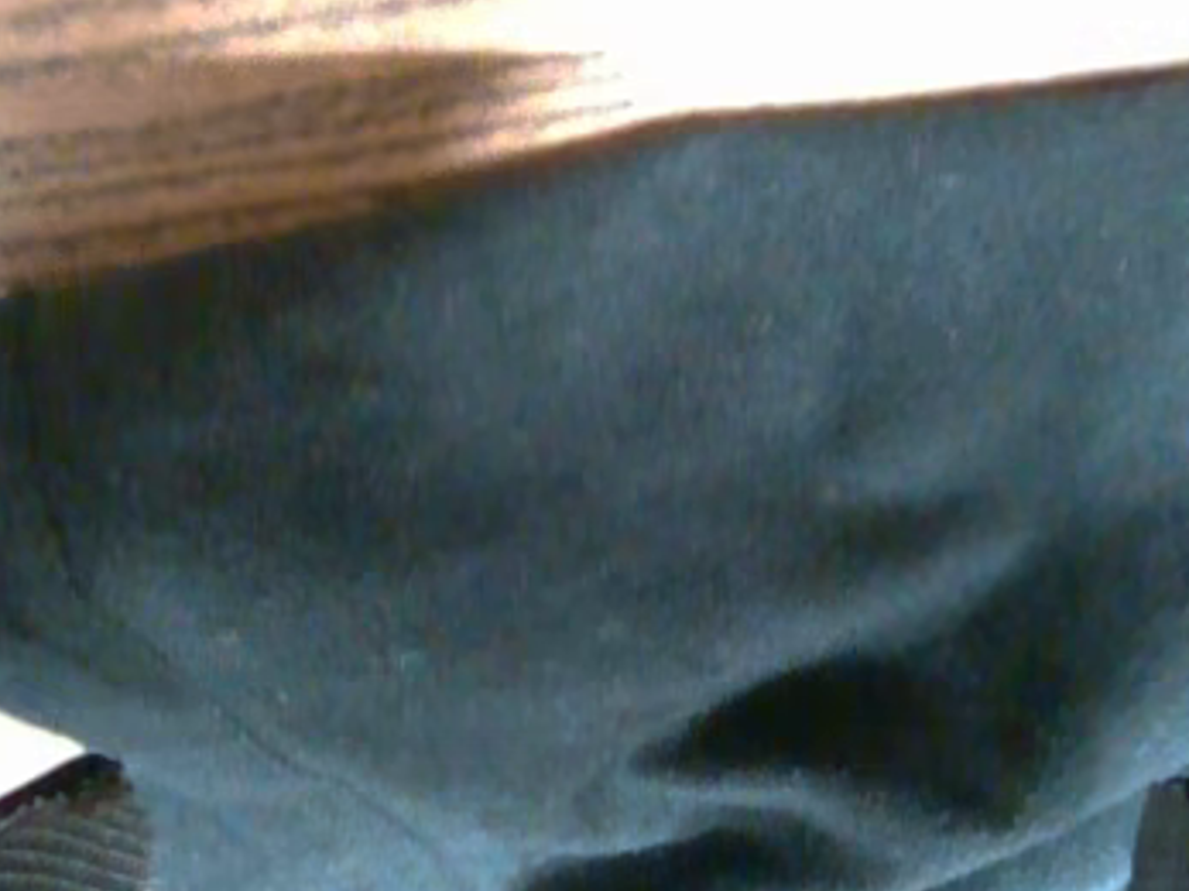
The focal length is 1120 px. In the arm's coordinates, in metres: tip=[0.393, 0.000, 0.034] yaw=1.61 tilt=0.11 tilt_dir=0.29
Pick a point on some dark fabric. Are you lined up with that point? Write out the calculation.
Dark fabric: at (649, 543)
Where the gripper would land: (625, 562)
Gap right in the picture ≈ 0.003 m
Gap up in the picture ≈ 0.002 m
Picture right, in the arm's axes = (cos(yaw), sin(yaw)) = (cos(1.61), sin(1.61)) = (-0.039, 0.999)
Picture up, in the arm's axes = (-sin(yaw), cos(yaw)) = (-0.999, -0.039)
Move = gap right × picture right + gap up × picture up = 0.003 × (-0.039, 0.999) + 0.002 × (-0.999, -0.039) = (-0.002, 0.003) m
Target = tip + move = (0.393, 0.000) + (-0.002, 0.003) = (0.391, 0.003) m
Length of the move = √((-0.002)² + 0.003²) = 0.004 m
Lined up (within 0.02 m)? 0.004 < 0.02, so yes
